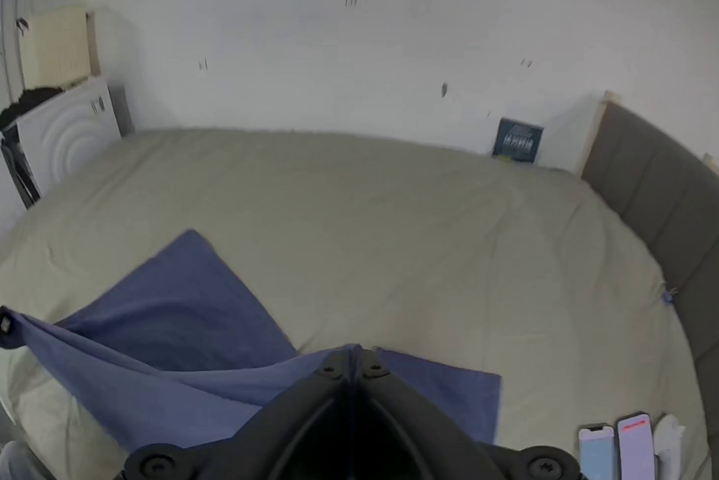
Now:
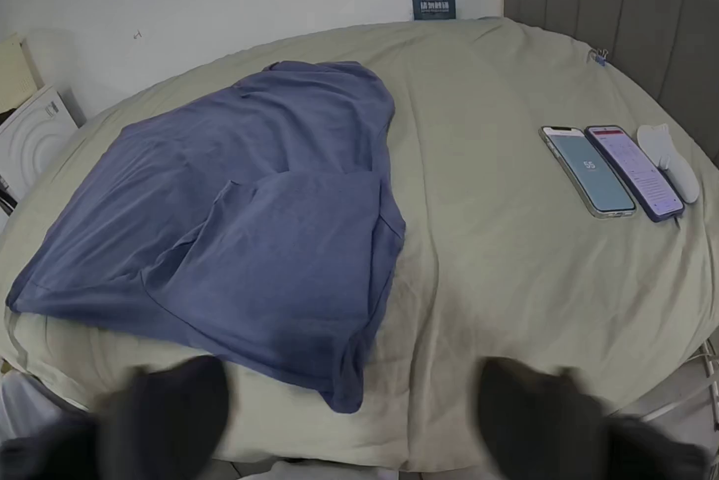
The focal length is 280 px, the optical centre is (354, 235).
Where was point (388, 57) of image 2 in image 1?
[469, 259]
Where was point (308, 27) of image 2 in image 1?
[383, 127]
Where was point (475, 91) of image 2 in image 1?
[543, 362]
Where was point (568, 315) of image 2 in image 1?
out of view
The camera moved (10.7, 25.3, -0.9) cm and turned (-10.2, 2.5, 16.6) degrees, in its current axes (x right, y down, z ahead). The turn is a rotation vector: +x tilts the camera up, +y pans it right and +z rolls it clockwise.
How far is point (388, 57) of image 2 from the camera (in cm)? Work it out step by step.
Same point in image 1: (469, 259)
Lens distortion: too large to triangulate
Depth ≈ 47.9 cm
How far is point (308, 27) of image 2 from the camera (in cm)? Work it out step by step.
Same point in image 1: (383, 127)
Lens distortion: too large to triangulate
Depth ≈ 91.0 cm
